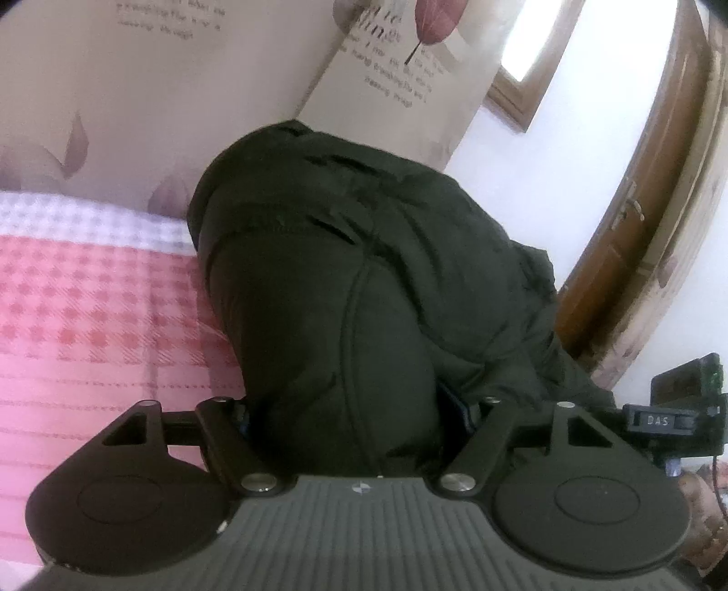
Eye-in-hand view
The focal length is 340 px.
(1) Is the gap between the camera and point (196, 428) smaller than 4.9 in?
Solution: Yes
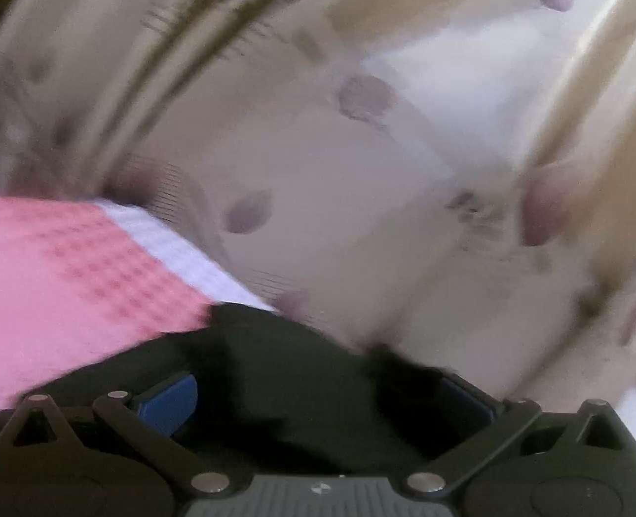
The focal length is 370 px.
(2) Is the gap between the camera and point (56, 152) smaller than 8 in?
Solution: No
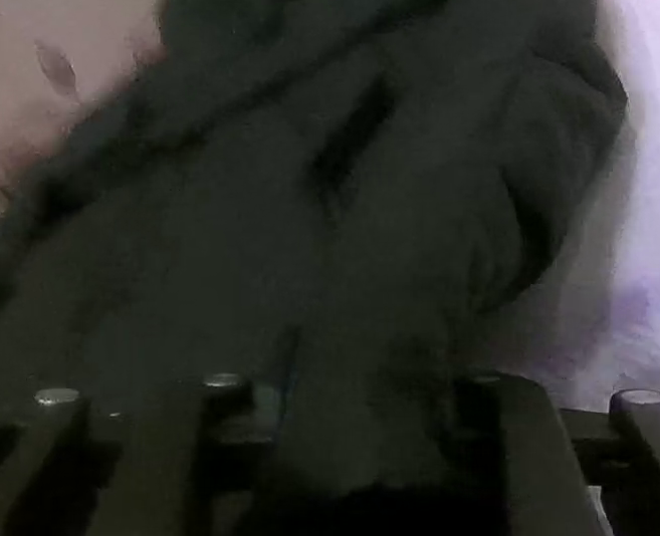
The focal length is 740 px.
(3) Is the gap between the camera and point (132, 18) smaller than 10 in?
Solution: No
